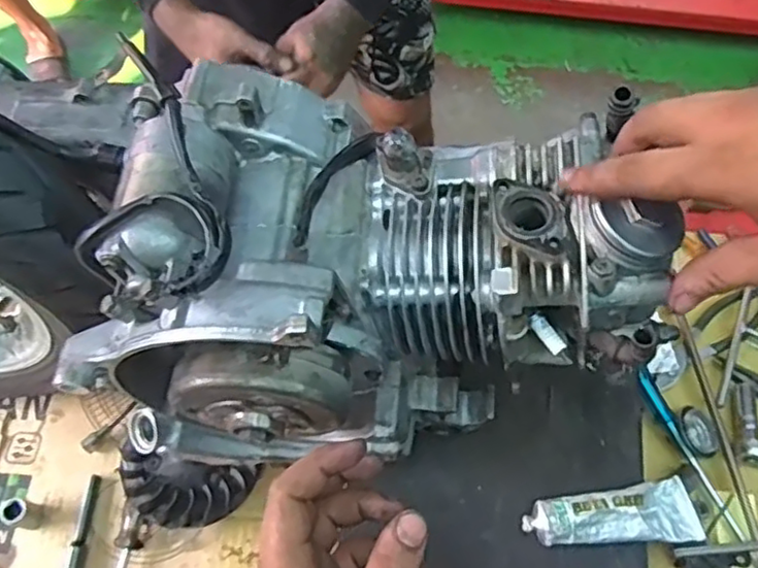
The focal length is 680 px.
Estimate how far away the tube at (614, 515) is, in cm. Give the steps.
Edge pixels: (521, 518), (697, 514)
Real span ≈ 12.9 cm
Span in pixels = √((697 - 521)² + (518 - 514)²) = 176 px
Distance = focal length × real span / span in pixels = 680 × 12.9 / 176 = 49.8 cm
